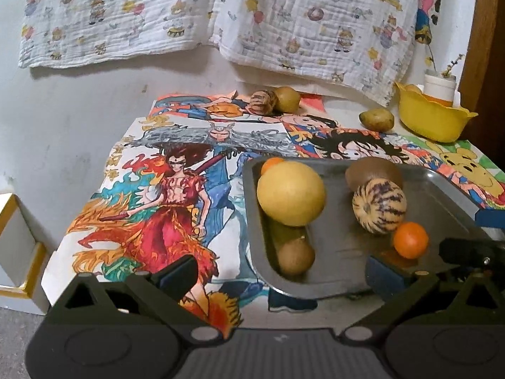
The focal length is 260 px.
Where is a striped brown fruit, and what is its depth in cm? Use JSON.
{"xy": [378, 202], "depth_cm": 21.5}
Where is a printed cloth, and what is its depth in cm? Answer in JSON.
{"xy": [335, 15], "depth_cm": 46.7}
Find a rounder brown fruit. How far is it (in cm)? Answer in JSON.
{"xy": [364, 169], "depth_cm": 27.1}
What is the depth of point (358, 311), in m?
0.163
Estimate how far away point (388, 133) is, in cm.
52.7
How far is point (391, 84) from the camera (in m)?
0.577
